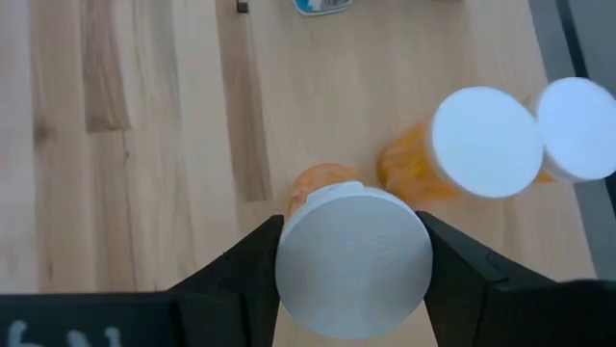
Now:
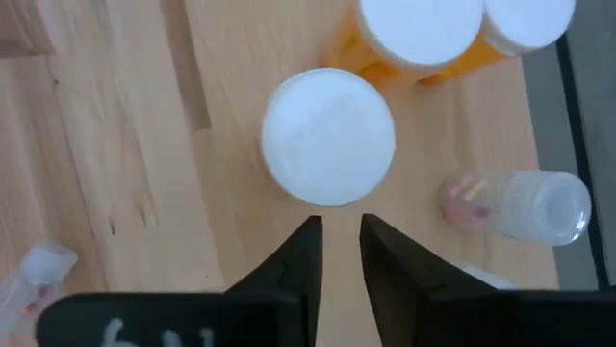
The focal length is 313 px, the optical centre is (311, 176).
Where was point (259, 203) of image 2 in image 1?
hidden
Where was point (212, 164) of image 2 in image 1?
hidden
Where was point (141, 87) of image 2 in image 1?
[199, 161]
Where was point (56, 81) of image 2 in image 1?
[127, 153]
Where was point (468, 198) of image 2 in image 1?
hidden
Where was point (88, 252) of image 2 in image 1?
hidden
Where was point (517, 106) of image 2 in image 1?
[567, 212]
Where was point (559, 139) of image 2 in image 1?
[599, 215]
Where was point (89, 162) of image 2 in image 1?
[144, 227]
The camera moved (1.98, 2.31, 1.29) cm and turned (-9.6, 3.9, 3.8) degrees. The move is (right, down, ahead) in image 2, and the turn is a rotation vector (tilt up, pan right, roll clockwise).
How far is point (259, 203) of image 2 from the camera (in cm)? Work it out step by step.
In image 1: hidden, so can't triangulate
Estimated depth ≈ 30.7 cm
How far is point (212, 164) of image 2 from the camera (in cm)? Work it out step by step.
In image 1: hidden, so can't triangulate
Estimated depth ≈ 29.6 cm
